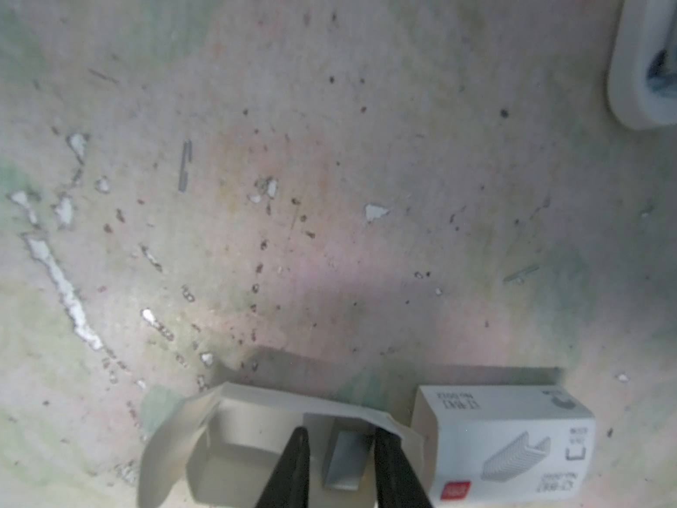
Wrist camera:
In the camera image, which way should you move to go from the grey staples at (x=345, y=459) toward the white sleeve at (x=501, y=443), left or right?
Right
Interpolating halfway from the white sleeve at (x=501, y=443) toward the grey staples at (x=345, y=459), is the new point to the left or right of where you started?
Left
